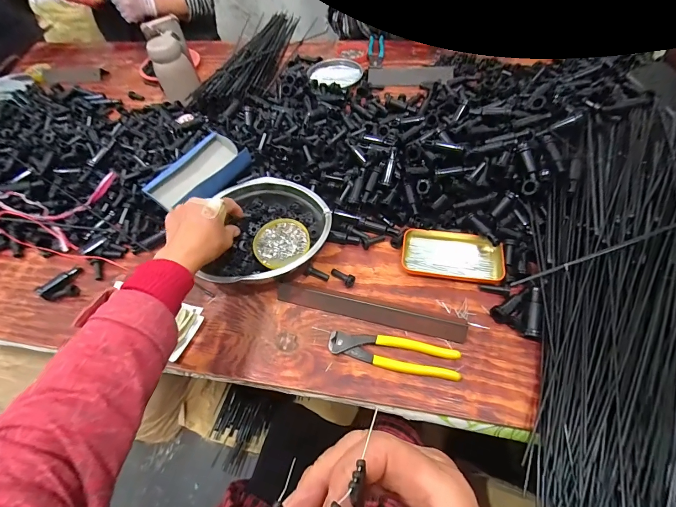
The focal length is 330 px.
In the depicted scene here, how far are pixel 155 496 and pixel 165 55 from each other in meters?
1.248

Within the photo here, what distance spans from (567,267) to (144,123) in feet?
2.852

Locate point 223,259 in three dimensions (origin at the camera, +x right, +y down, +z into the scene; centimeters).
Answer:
(-17.3, 0.9, 49.6)

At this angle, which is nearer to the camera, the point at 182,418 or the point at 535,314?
the point at 535,314

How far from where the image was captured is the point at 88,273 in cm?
54.6

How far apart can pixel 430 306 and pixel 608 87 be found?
0.550 m

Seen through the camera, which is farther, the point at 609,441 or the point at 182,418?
the point at 182,418

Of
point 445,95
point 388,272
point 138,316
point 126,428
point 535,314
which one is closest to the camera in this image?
point 126,428

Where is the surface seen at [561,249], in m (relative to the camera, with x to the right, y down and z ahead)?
(0.312, -0.005, 0.457)

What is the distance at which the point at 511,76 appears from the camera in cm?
74.2

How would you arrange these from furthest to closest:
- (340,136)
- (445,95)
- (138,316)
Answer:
1. (445,95)
2. (340,136)
3. (138,316)

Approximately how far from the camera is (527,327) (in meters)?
0.423

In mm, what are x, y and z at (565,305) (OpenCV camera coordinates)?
(291, 67, 418)

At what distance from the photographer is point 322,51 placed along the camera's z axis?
0.933m

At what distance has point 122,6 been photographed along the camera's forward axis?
1.053m

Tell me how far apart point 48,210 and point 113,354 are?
1.601 feet

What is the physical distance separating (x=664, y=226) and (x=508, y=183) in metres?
0.196

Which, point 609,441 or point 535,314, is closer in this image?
point 609,441

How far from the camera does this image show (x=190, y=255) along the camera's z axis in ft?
1.279

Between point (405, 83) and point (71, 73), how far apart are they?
1.003 meters

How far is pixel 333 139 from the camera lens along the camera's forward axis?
1.927 ft

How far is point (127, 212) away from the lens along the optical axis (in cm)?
57.9

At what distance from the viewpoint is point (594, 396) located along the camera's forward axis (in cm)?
36.6
